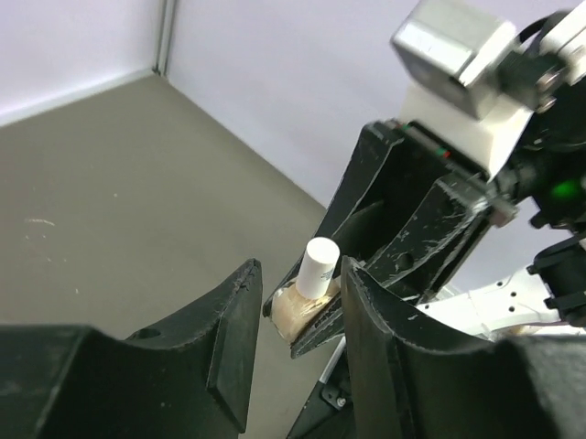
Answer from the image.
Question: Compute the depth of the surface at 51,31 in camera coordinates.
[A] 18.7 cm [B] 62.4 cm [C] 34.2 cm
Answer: B

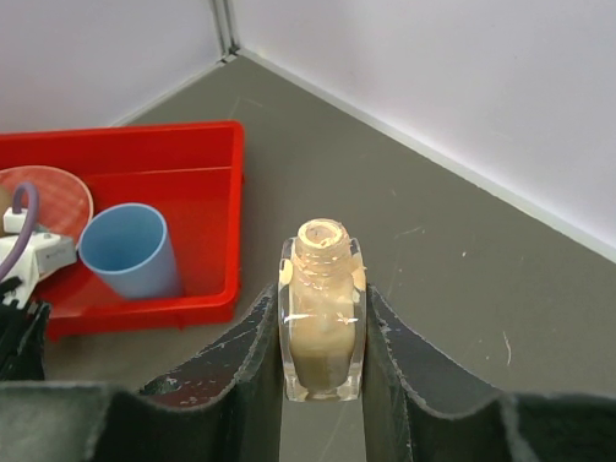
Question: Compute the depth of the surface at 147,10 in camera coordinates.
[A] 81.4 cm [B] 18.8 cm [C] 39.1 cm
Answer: A

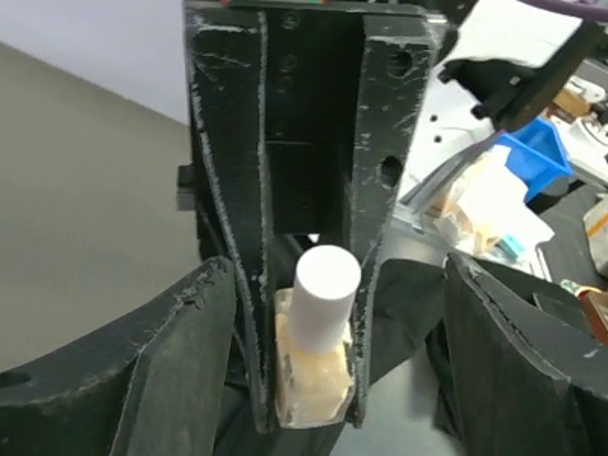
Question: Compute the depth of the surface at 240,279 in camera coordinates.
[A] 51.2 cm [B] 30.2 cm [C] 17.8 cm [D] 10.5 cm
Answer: C

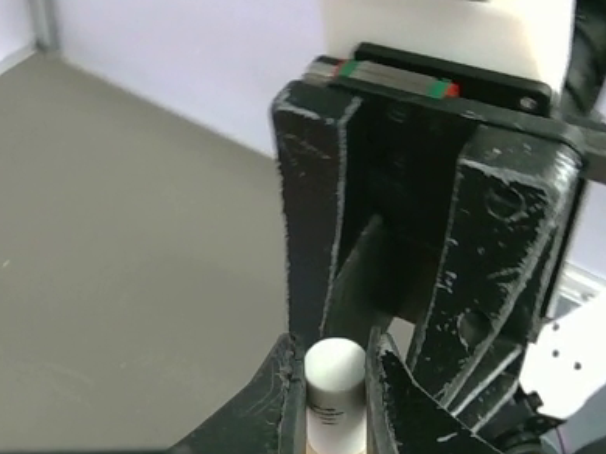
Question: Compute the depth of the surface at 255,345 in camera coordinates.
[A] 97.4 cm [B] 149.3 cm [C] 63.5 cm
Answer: C

